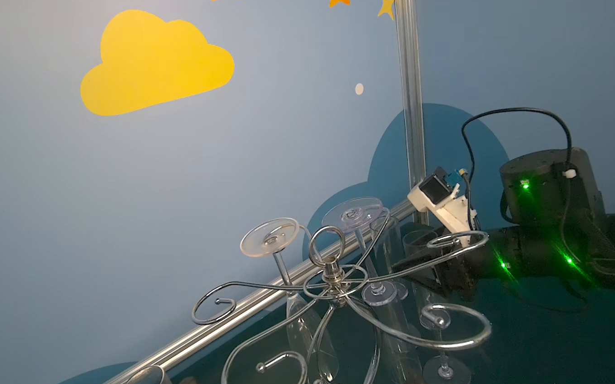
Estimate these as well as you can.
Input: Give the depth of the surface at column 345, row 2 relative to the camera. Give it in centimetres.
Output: ~69.3 centimetres
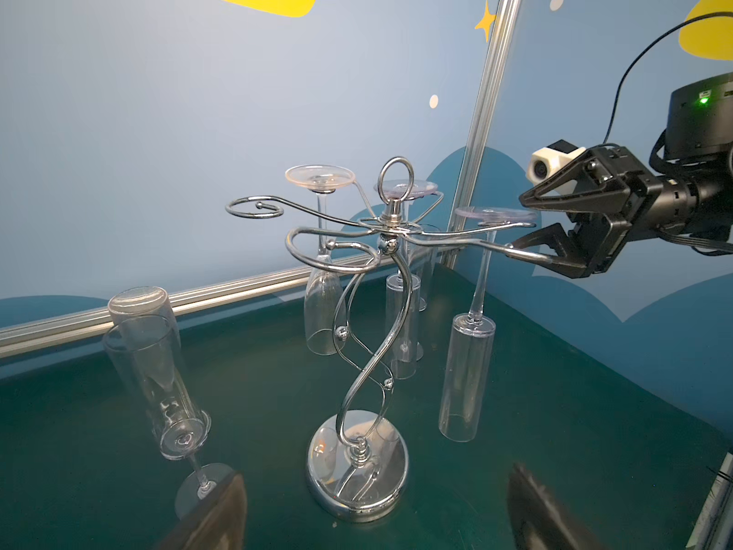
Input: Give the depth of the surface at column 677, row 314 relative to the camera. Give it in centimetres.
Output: ~56.9 centimetres
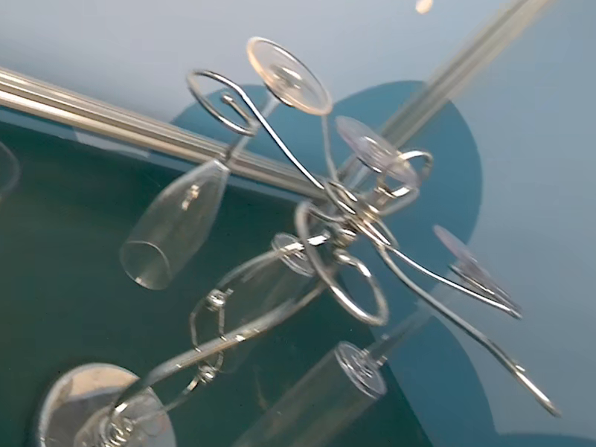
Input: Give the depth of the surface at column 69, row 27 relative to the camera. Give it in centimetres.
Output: ~54.4 centimetres
